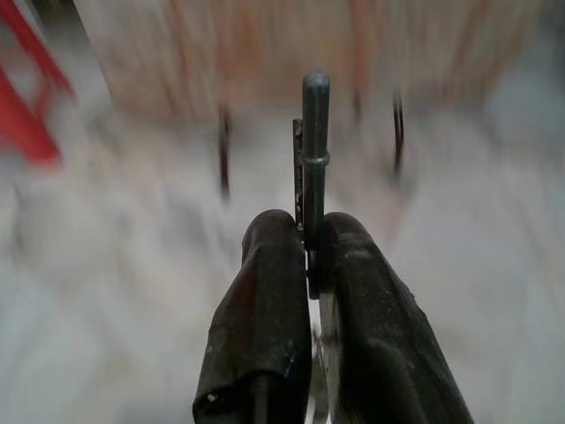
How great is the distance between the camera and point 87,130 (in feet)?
3.076

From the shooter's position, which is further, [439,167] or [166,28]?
[439,167]

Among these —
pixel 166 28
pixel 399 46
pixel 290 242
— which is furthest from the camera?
pixel 399 46

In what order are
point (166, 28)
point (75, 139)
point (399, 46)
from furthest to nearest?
point (75, 139), point (399, 46), point (166, 28)

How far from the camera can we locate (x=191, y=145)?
941mm

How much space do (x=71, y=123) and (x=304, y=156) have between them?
1065 millimetres

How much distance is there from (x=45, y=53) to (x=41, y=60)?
3.0 cm

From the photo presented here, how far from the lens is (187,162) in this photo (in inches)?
36.05

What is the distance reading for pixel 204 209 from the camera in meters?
0.861

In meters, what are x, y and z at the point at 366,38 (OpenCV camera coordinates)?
(0.163, -0.343, 0.709)

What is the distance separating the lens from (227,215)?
2.820 ft

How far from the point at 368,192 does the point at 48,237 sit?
772 mm

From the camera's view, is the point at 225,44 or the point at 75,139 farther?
the point at 75,139

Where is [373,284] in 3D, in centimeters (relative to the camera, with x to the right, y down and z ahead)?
(1.6, 1.3, 6.3)

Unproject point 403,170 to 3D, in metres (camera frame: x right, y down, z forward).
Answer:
(0.317, -0.103, 0.951)

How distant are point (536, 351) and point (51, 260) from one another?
110.4 cm

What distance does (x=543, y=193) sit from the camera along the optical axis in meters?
0.944

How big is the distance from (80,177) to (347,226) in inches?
37.52

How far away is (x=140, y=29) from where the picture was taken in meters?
0.580

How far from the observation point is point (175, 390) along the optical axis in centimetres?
67.5

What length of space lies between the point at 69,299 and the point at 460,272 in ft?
2.905

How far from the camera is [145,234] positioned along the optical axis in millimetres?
825

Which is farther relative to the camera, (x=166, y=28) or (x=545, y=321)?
(x=545, y=321)
